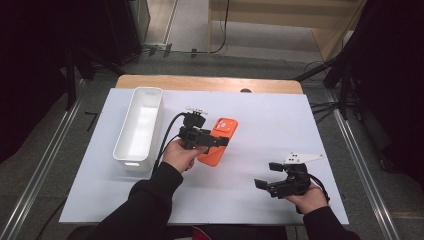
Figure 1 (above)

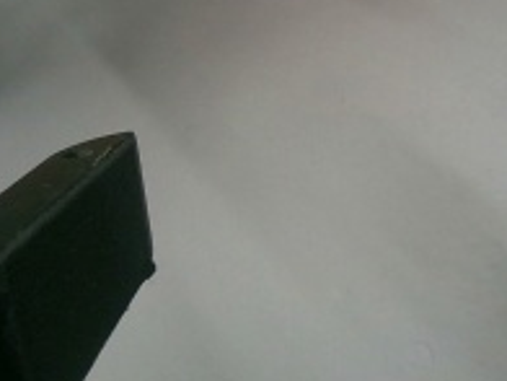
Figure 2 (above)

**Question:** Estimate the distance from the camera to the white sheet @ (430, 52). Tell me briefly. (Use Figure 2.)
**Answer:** I'd estimate 18.8cm.

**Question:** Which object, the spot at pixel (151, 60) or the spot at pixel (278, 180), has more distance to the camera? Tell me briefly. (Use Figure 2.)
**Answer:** It would be the spot at pixel (151, 60).

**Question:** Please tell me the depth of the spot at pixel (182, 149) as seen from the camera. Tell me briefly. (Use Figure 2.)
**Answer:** 22.1cm or so.

